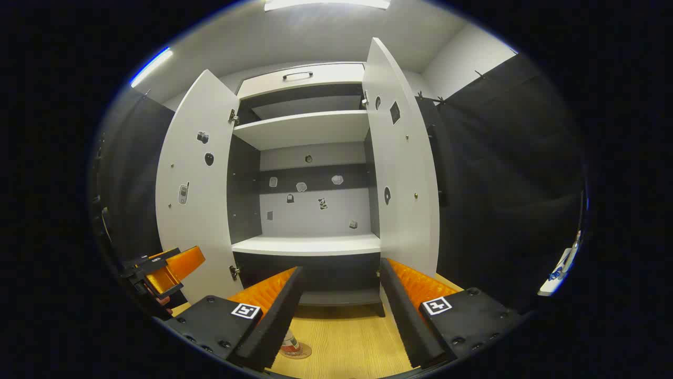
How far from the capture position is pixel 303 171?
0.770 meters

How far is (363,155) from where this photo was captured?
0.767m

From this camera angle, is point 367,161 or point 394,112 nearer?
point 394,112

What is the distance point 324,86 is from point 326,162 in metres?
0.393

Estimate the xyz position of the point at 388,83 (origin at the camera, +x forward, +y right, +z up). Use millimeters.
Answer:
(262, 105, 255)

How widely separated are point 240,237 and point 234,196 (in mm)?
173

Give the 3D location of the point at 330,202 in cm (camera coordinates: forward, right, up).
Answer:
(76.7, -3.1, -4.5)

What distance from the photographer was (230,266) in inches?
16.01

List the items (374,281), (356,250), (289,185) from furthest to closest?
(289,185), (374,281), (356,250)

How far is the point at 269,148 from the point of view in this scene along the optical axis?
72.0cm

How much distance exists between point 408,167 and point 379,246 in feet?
1.047

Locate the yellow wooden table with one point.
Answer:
(347, 342)

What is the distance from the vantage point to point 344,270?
0.707 meters

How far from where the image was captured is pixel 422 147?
204 millimetres

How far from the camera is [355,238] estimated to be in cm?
63.2

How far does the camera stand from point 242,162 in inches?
22.83

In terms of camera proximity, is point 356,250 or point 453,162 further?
point 453,162

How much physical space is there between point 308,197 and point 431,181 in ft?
2.055
